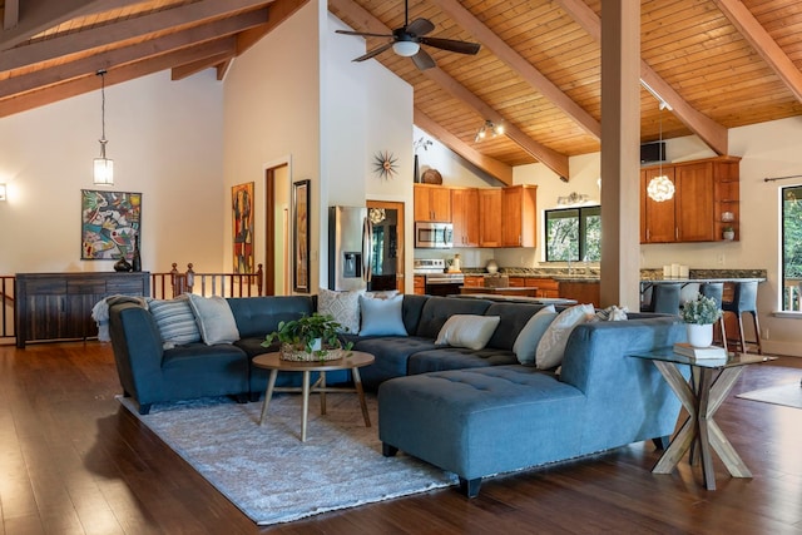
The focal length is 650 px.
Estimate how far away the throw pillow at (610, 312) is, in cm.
403.5
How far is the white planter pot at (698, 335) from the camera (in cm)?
341.8
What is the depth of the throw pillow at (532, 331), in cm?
425.4
